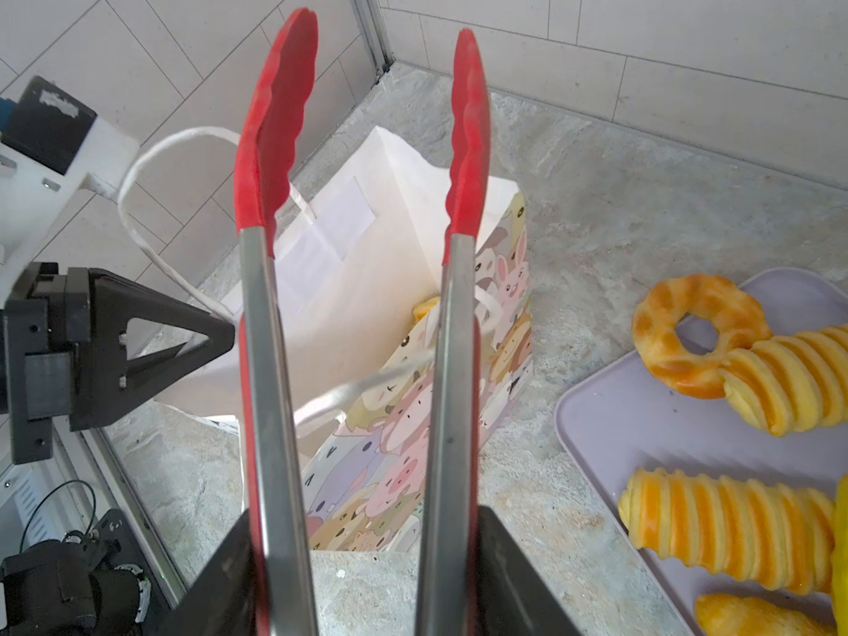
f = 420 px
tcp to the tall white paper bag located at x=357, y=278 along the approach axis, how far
22.8 cm
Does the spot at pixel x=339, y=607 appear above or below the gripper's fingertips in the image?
below
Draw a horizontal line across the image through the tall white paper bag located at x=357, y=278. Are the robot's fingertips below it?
yes
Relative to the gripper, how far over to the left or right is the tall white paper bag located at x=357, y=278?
left: 0.2 cm
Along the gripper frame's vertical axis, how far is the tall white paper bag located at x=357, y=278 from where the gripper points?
down: 4.6 cm
